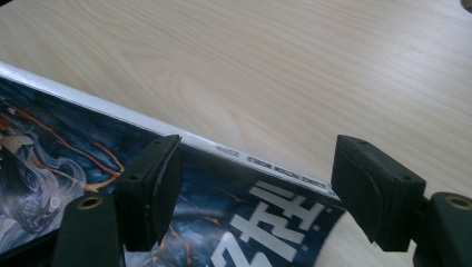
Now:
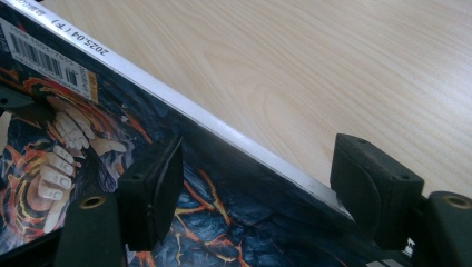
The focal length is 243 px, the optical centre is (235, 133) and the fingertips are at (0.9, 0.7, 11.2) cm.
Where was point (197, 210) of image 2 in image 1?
[110, 181]
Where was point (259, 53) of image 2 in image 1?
[173, 45]
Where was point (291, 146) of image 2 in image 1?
[205, 119]
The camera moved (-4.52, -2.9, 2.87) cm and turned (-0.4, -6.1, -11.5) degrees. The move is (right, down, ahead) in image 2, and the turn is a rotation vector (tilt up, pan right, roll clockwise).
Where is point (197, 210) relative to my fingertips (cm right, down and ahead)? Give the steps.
In image 1: (110, 181)
Lens distortion: small
Corrected for the turn = (110, 181) rotated by (0.4, 6.1, 11.5) degrees = (135, 155)
Shift in x = 135 - 197 = -62 px
Pixels from centre = 135 - 235 = -100 px
Depth = (focal length * move right - pixels from centre * move ahead) / shift = (243 * (-4.52) - (-100) * 2.87) / (-62) = (-1098.36 - (-287)) / (-62) = -811.36 / (-62) = 13.1 cm
Right of the camera = (x - centre x) * depth / focal length = (197 - 235) * 13.1 / 243 = -2.0 cm
Down from the camera = (y - centre y) * depth / focal length = (210 - 133) * 13.1 / 243 = 4.2 cm
Offset = (right, down, depth) - fingertips = (-2.0, 4.2, 13.1) - (0.9, 0.7, 11.2) = (-2.9, 3.5, 1.9) cm
Between the fingers? no
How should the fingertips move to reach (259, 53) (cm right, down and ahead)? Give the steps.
In image 1: (173, 45)
Lens distortion: small
Corrected for the turn = (173, 45) rotated by (0.4, 6.1, 11.5) degrees = (218, 37)
Shift in x = 218 - 259 = -41 px
Pixels from centre = 218 - 235 = -17 px
Depth = (focal length * move right - pixels from centre * move ahead) / shift = (243 * (-4.52) - (-17) * 2.87) / (-41) = (-1098.36 - (-48.79)) / (-41) = -1049.57 / (-41) = 25.6 cm
Right of the camera = (x - centre x) * depth / focal length = (259 - 235) * 25.6 / 243 = 2.5 cm
Down from the camera = (y - centre y) * depth / focal length = (53 - 133) * 25.6 / 243 = -8.4 cm
Offset = (right, down, depth) - fingertips = (2.5, -8.4, 25.6) - (0.9, 0.7, 11.2) = (1.6, -9.1, 14.4) cm
Between the fingers? no
